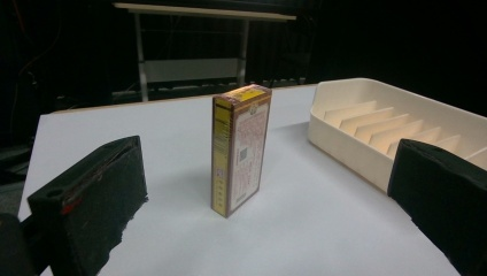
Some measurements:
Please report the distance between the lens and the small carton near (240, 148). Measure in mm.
That's 225 mm.
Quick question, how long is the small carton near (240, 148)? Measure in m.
About 0.122 m, I think.
